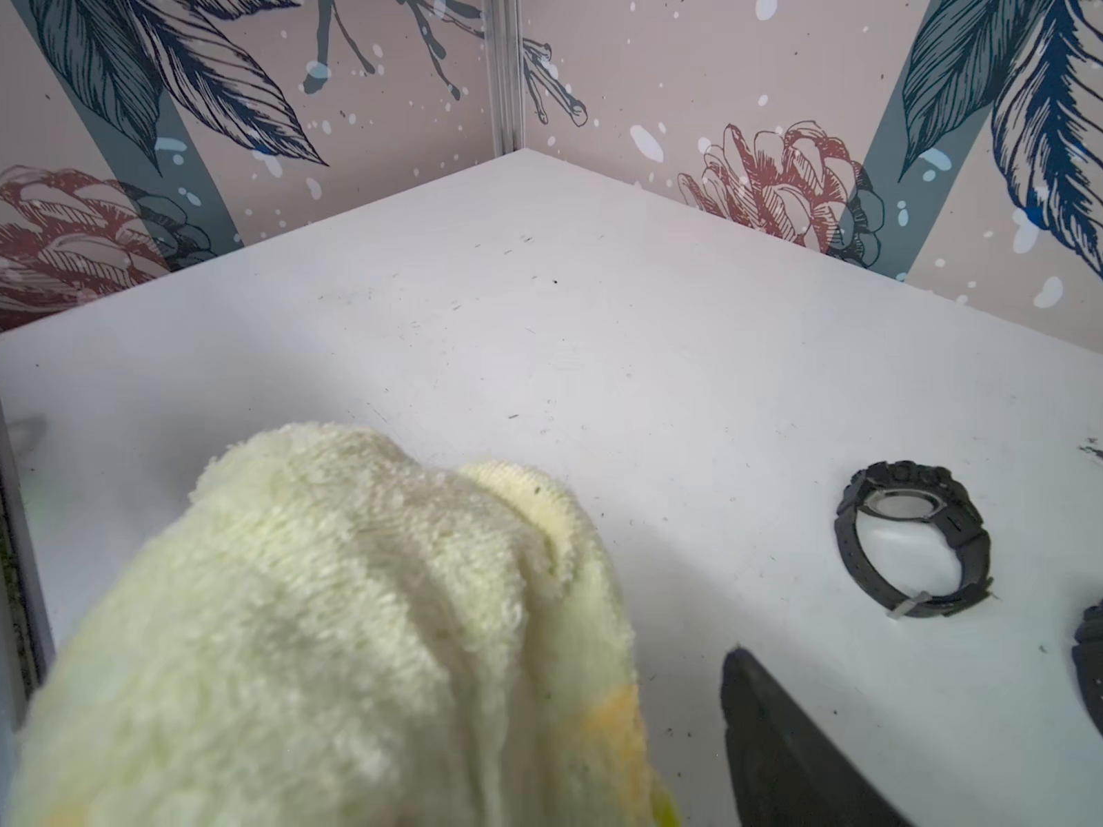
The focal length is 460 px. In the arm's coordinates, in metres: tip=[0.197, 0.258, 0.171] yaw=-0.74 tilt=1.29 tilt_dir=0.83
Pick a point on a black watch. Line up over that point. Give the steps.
Black watch: pixel (904, 492)
Going straight down, the gripper lands at: (558, 819)
Offset right in the picture ~ 0.204 m
Offset up in the picture ~ 0.134 m
Picture right, in the arm's axes = (cos(yaw), sin(yaw)) = (cos(-0.74), sin(-0.74)) = (0.738, -0.674)
Picture up, in the arm's axes = (-sin(yaw), cos(yaw)) = (0.674, 0.738)
Move = offset right * picture right + offset up * picture up = 0.204 * (0.738, -0.674) + 0.134 * (0.674, 0.738) = (0.241, -0.039) m
Goal = tip + move = (0.197, 0.258) + (0.241, -0.039) = (0.438, 0.219) m
Length of the move = sqrt(0.241**2 + (-0.039)**2) = 0.244 m
Already lined up (within 0.02 m)? 0.244 >= 0.02, so no
